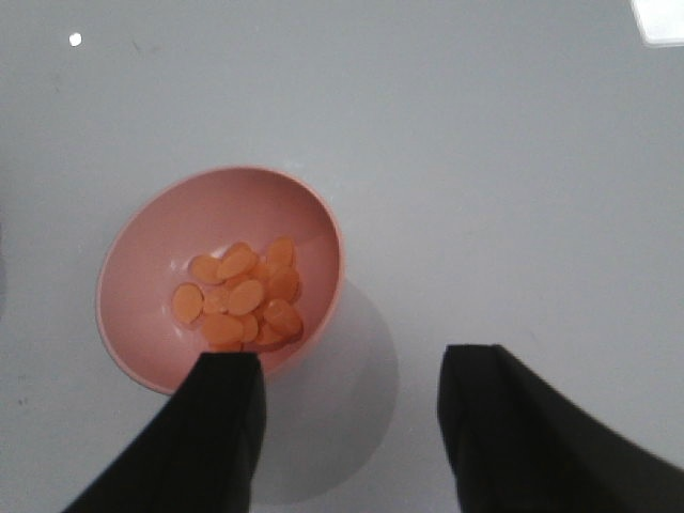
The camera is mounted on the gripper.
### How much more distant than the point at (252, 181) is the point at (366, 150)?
2.2 inches

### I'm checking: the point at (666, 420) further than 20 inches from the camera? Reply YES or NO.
NO

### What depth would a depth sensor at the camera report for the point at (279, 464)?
11.2 inches

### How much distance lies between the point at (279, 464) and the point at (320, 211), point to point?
5.5 inches

